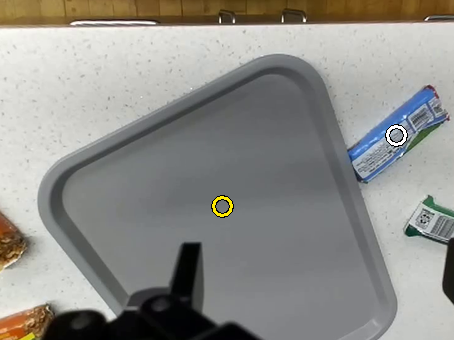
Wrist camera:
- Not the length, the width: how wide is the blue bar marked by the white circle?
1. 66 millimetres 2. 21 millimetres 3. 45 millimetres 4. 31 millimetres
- 3
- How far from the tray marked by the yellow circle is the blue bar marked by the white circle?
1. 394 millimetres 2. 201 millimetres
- 2
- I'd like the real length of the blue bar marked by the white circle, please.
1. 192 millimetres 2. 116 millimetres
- 2
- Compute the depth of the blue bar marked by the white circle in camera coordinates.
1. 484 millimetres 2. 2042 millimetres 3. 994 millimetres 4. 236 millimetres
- 1
